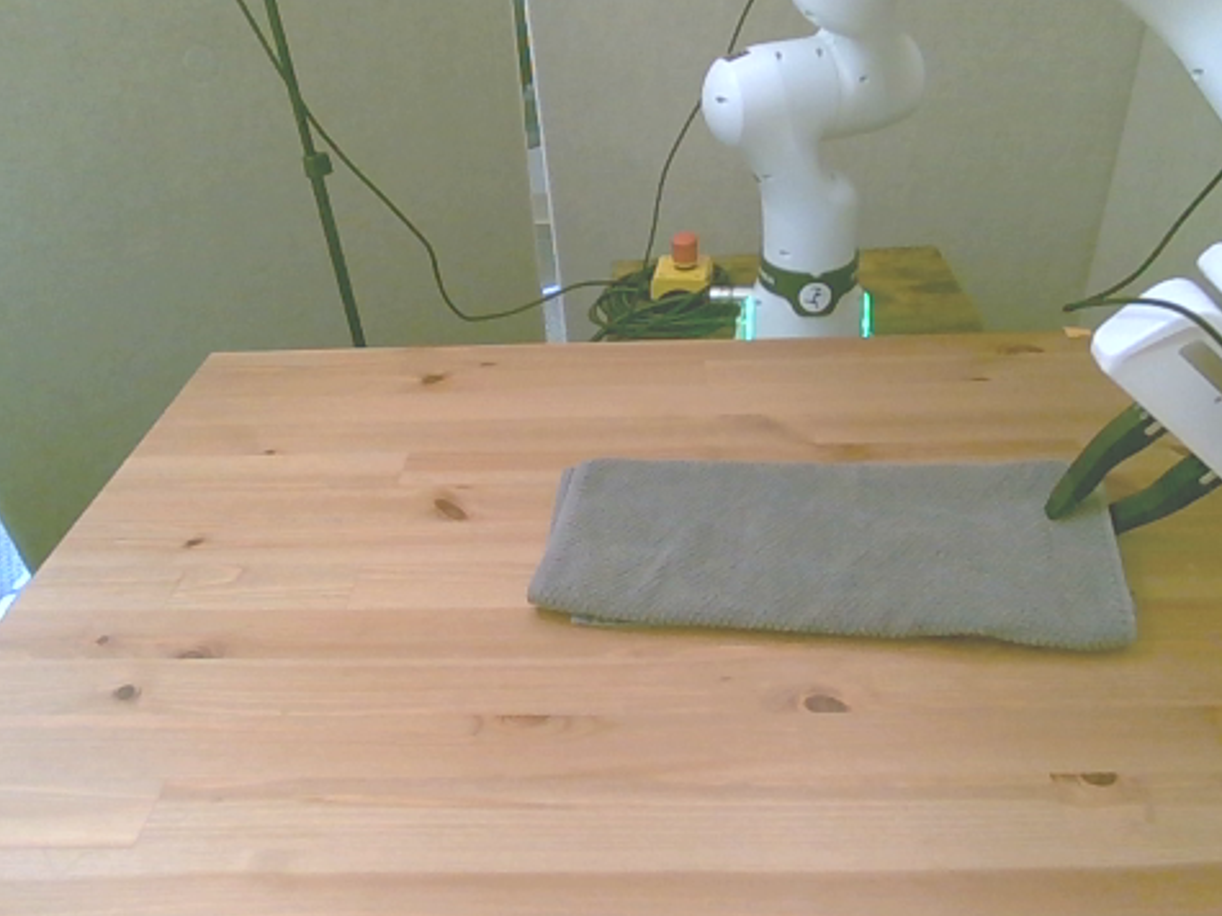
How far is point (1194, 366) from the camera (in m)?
0.63
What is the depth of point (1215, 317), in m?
0.60
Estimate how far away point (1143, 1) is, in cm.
71.1
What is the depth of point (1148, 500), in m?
0.70
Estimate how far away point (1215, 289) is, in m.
0.61
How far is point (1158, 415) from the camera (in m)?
0.66
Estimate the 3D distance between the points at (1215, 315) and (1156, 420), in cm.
8.5
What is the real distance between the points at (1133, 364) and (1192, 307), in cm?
4.8
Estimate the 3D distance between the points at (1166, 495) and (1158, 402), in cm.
8.1
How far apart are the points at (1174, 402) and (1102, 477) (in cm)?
7.1
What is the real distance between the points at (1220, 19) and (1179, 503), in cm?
34.3
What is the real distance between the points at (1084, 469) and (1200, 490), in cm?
7.8
